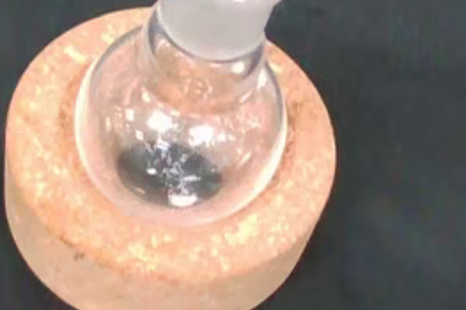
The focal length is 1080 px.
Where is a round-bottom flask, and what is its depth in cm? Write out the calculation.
Position in the image: (179, 107)
Endpoints: (99, 61), (270, 69)
Size in pixels = sqrt((270 - 99)^2 + (69 - 61)^2) = 171 px
Real size: about 3.9 cm
Depth = focal length * real size / size in pixels = 1080 * 3.9 / 171 = 24.6 cm
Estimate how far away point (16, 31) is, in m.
0.297
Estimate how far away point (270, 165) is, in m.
0.251
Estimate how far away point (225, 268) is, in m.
0.239
